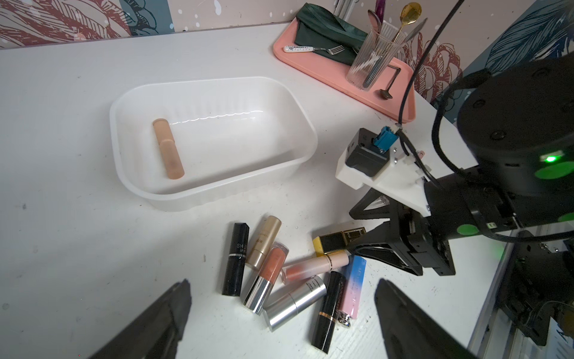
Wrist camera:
To be in line with the white storage box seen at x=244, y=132, the fingertips should slide 6.7 centimeters to the left.
The gripper's remaining advance to be level with the white storage box is 27.6 centimeters.
